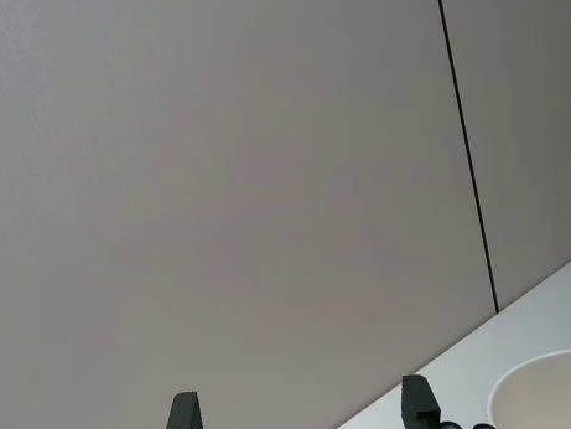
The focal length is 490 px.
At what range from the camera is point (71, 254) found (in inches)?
11.14

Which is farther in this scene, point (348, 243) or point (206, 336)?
point (348, 243)

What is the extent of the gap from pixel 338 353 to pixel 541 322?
216mm

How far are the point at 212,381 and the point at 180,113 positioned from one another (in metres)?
0.181

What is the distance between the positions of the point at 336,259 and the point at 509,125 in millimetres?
237

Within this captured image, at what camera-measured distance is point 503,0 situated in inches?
18.06

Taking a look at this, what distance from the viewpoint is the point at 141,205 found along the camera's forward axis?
30.3 centimetres

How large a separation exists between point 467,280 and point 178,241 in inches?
11.38

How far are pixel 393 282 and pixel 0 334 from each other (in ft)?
0.958

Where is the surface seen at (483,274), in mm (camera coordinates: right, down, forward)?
(194, 59, 477)

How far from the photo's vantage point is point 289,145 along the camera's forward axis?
1.163ft

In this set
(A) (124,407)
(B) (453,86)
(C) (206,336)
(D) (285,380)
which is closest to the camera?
(A) (124,407)

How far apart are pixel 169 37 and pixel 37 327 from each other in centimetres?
19.0

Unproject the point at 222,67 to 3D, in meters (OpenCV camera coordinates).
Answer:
(-0.042, -0.096, 0.325)

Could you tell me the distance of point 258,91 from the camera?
1.113 feet

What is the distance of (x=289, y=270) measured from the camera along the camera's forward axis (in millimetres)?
361

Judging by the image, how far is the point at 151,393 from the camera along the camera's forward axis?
1.021ft

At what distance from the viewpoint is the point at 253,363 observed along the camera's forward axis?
34.9cm

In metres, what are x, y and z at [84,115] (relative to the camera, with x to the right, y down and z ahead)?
(-0.116, -0.057, 0.284)

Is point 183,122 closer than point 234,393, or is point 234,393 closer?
point 183,122

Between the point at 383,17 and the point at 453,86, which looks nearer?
the point at 383,17

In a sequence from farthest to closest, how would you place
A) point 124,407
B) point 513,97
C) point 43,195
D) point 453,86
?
1. point 513,97
2. point 453,86
3. point 124,407
4. point 43,195

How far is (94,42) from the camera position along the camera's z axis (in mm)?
284
